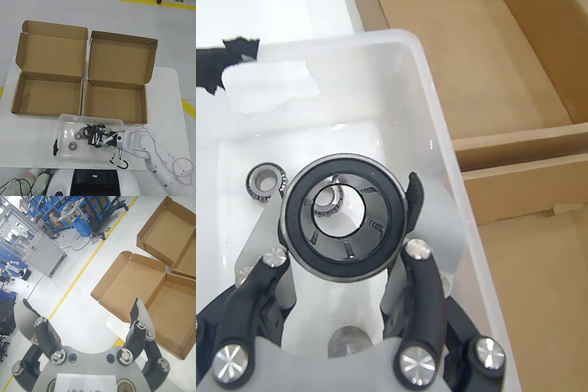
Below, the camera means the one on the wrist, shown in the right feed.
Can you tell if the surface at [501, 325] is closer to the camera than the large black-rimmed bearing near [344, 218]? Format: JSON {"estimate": true}
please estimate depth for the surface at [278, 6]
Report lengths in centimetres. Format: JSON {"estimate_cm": 28.5}
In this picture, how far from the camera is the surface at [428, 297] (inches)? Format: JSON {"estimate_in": 3.0}
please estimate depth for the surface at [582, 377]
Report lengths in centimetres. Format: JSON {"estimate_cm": 23.1}
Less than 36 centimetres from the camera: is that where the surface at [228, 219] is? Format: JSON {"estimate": true}
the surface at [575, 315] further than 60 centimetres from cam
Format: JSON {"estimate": false}
